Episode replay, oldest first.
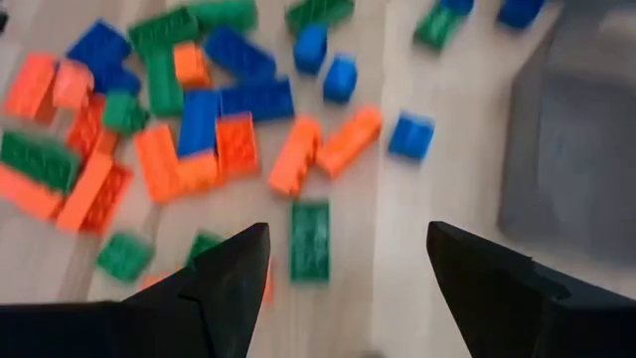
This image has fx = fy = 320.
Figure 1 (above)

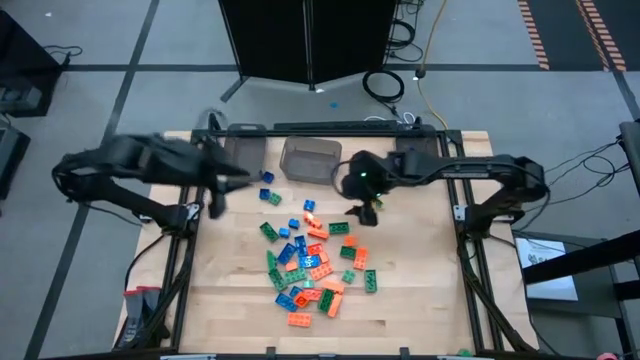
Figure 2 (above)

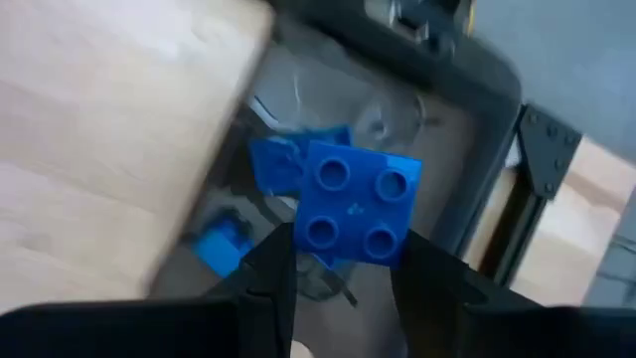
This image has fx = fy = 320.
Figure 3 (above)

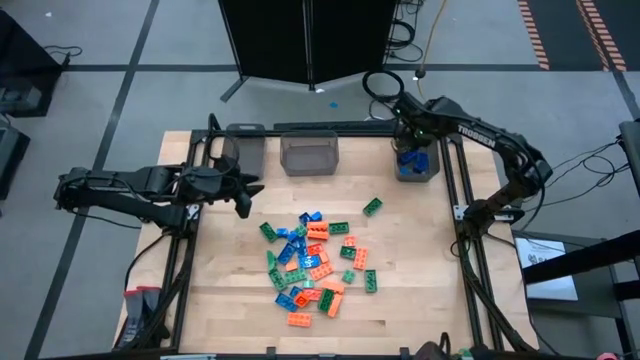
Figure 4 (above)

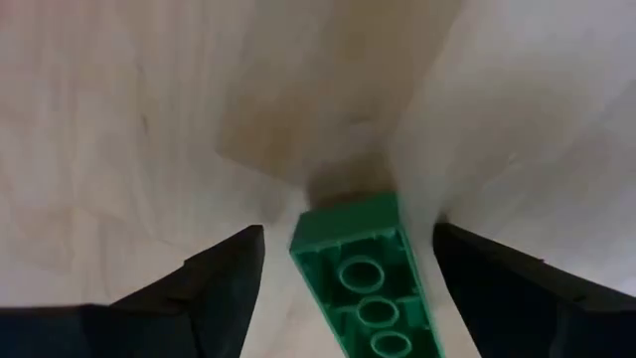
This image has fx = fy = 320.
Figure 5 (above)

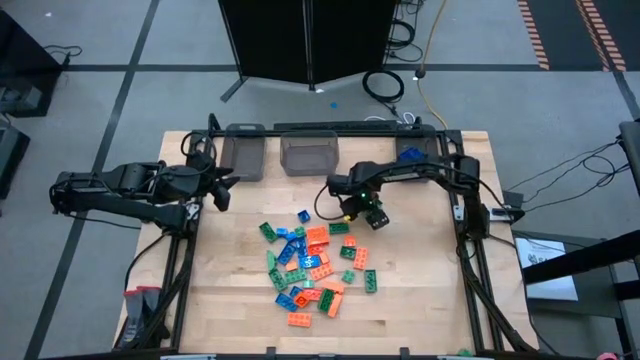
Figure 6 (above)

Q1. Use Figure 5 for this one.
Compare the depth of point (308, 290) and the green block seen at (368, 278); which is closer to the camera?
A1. The green block seen at (368, 278)

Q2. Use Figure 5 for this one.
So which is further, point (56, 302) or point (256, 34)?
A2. Point (56, 302)

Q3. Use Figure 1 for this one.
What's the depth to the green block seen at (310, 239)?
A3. 25.2 cm

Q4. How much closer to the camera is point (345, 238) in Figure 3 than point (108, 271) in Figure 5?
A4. 4.6 cm

